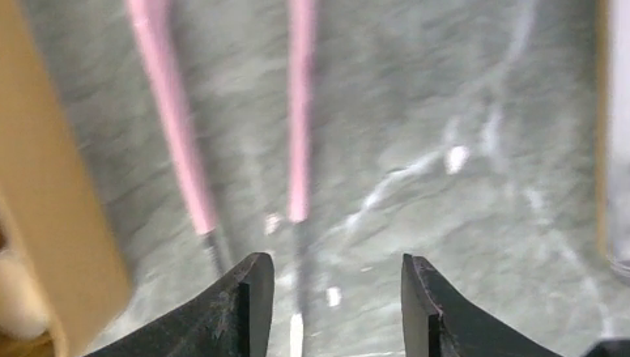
Depth to the point at (x=515, y=117), please. In centimetres, please.

Approx. 22.0 cm

From the camera, how far is the point at (x=248, y=123)? In centimetres, please.

Approx. 22.5 cm

camera to the point at (x=612, y=76) distance pls
In centimetres, please.

Approx. 21.5 cm

Less than 29 cm between the lens and the point at (x=55, y=177)? (Y/N)

Y

Any idea how far the point at (x=612, y=76) is from the point at (x=38, y=162)? In centimetres, please.

Approx. 21.4 cm

Please tell me the depth of the point at (x=38, y=162) as seen from the camera. In centimetres, please.

Approx. 19.9 cm

What is the true 3D distance from the point at (x=515, y=117) to the point at (x=391, y=60)? In centimetres, please.

Approx. 5.4 cm

camera to the point at (x=408, y=216) distance pls
In centimetres, please.

Approx. 22.8 cm

